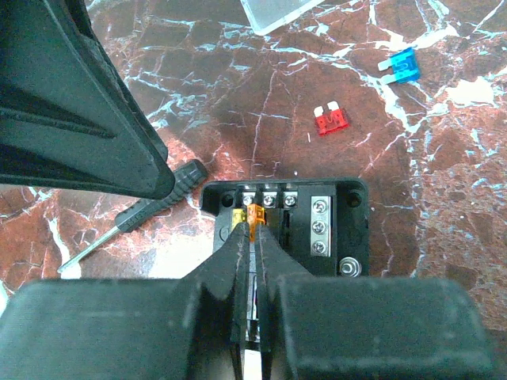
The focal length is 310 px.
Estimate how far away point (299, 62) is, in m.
0.20
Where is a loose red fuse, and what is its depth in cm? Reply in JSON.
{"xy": [332, 119], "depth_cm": 18.4}
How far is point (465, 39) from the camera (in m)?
0.17
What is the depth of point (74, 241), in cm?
24.1
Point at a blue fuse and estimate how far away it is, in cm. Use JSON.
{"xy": [400, 65], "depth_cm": 17.7}
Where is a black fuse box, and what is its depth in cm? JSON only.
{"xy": [325, 207], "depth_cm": 15.2}
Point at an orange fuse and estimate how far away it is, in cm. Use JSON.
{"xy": [253, 214], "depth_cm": 15.4}
